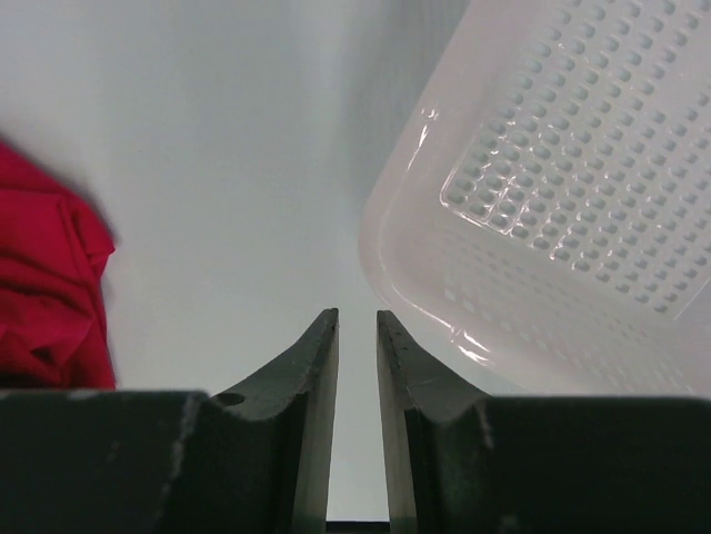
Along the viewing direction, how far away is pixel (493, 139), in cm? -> Pixel (493, 139) sits about 25.9cm away.
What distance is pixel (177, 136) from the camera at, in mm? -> 266mm or so.
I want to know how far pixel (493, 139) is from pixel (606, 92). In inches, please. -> The distance is about 2.7in.
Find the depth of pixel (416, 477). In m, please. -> Somewhere near 0.057m.
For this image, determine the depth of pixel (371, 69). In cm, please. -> Roughly 25.0cm from the viewpoint.
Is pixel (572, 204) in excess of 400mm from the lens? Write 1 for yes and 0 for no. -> 0
